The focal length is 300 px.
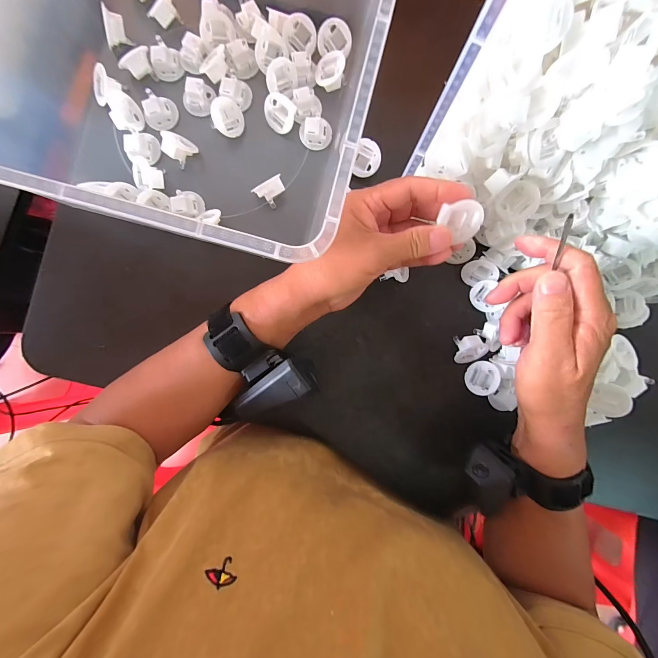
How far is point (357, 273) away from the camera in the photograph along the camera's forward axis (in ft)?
0.69

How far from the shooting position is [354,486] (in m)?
0.28

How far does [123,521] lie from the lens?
0.593ft

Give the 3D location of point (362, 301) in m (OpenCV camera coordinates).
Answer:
(0.034, -0.028, 0.304)

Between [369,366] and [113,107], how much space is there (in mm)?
349

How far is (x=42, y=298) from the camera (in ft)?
0.97

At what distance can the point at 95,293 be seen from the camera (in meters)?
0.31

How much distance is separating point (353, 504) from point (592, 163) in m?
0.33

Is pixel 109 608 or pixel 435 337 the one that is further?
pixel 435 337

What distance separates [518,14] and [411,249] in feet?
0.58

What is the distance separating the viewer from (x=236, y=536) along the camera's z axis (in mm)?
182

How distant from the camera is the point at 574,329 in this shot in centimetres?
19.6

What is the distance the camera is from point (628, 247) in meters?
0.27

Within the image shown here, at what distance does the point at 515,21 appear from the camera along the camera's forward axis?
21.3cm

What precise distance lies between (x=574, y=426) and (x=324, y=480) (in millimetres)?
194

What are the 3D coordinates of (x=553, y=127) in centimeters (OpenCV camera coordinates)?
(16.7, -15.0, 22.5)

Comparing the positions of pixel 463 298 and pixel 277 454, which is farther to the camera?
pixel 463 298

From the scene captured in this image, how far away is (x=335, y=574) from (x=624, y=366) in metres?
0.30

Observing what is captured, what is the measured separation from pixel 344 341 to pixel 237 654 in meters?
0.22

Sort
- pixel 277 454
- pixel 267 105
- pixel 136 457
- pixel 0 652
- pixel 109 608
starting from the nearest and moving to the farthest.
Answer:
pixel 0 652 → pixel 109 608 → pixel 136 457 → pixel 277 454 → pixel 267 105

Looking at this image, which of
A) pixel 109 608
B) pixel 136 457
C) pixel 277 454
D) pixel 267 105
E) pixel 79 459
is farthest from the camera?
pixel 267 105

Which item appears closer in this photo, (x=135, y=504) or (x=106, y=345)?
(x=135, y=504)

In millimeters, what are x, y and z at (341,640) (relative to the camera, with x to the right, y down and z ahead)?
(6, 157, 152)
